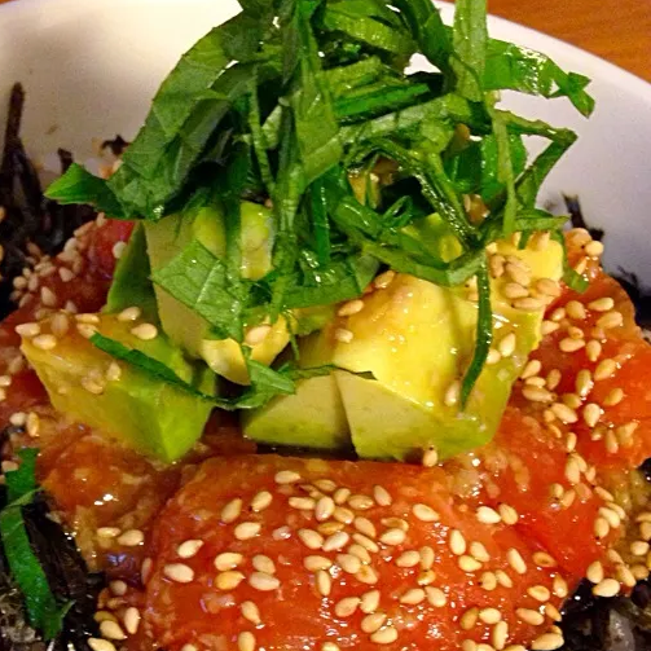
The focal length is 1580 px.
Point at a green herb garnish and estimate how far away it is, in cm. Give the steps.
Pixel: (335, 119)
Opposite edges: (157, 96), (564, 150)
Span in the image = √((564 - 157)² + (150 - 96)²) = 411 px
Actual span ≈ 4.9 cm
Distance from the camera = focal length · actual span / span in the image = 1580 · 4.9 / 411 = 18.8 cm
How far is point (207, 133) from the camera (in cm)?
18.9
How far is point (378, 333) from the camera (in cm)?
19.1
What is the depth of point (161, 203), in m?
0.19
